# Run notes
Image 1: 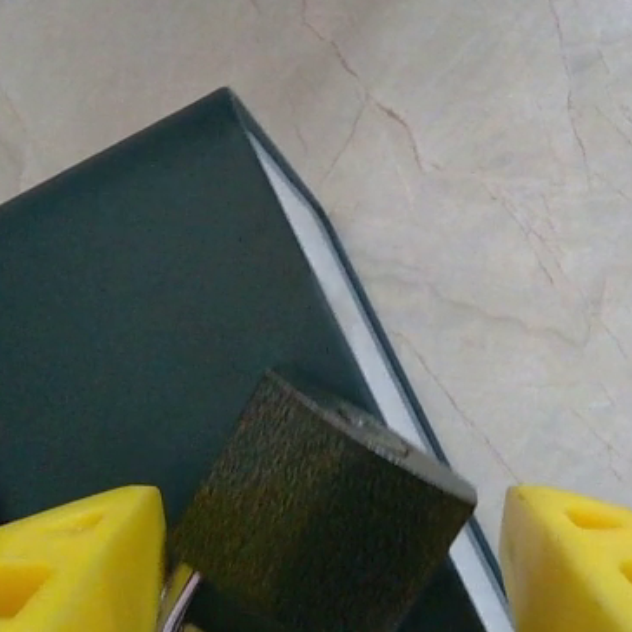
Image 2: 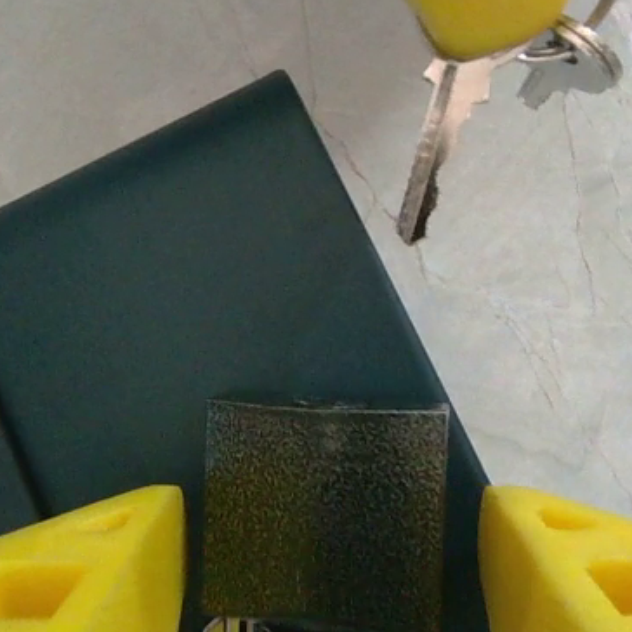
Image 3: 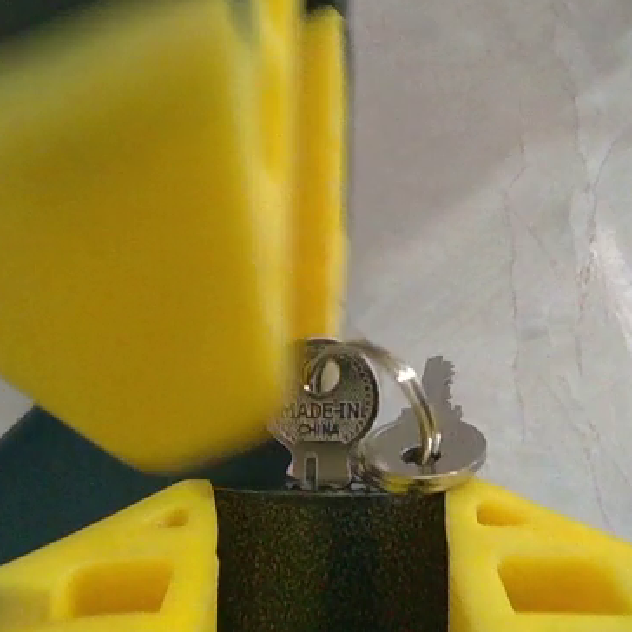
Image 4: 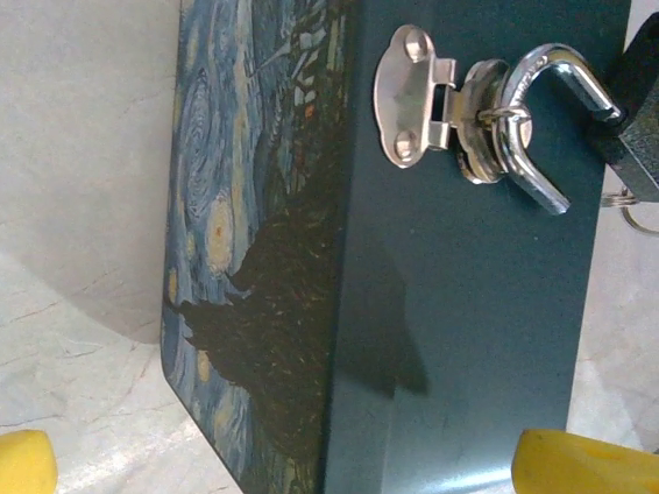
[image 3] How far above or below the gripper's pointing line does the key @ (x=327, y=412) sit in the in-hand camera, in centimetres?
up by 1.4
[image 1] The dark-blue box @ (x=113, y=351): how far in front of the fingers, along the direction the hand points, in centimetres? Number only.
2.0
